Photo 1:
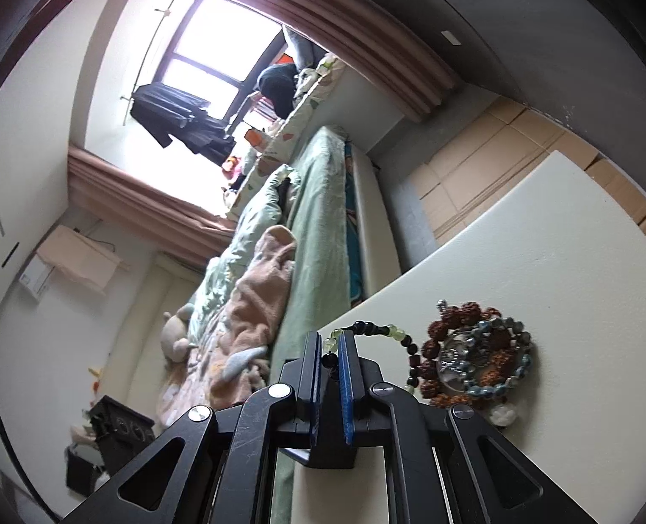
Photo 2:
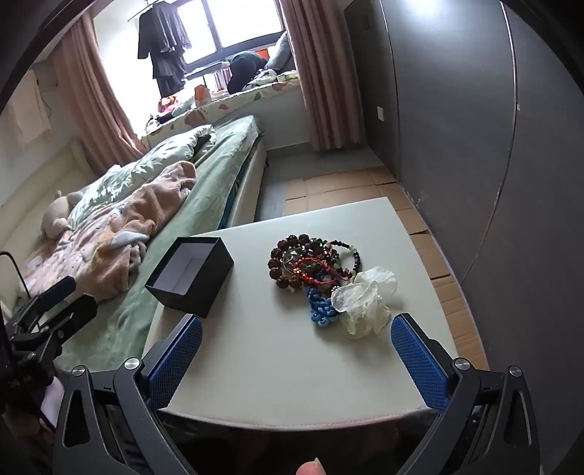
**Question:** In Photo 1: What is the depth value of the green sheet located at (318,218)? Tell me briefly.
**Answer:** Estimated at 0.71 m.

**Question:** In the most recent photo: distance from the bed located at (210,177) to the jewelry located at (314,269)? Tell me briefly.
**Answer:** Somewhere around 0.60 m.

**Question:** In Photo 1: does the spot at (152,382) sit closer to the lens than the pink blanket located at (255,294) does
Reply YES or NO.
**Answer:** NO

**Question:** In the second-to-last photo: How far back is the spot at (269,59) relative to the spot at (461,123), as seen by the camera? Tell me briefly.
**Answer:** Around 0.85 m deeper.

